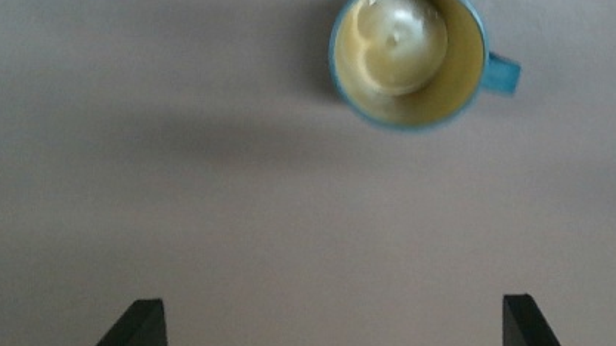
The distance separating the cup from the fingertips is 23.6cm.
